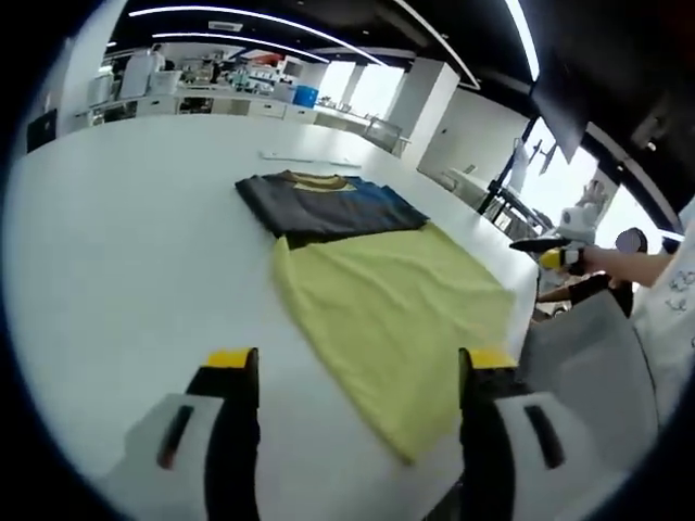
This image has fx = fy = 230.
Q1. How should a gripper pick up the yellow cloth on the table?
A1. Pinch an edge or corner gently.

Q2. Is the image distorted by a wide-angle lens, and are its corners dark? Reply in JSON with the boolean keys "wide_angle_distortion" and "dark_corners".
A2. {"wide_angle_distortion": true, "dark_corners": true}

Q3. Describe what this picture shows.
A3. A two-fingered gripper faces a white table with cloth items lying on it, in a bright room with work counters and a person at the right side.

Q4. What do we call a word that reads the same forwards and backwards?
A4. It is called a palindrome.

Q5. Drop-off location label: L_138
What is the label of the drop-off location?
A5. L_138

Q6. Give me the range from the camera to the thin pale strip @ (310,160).
A6. Around 20.4in.

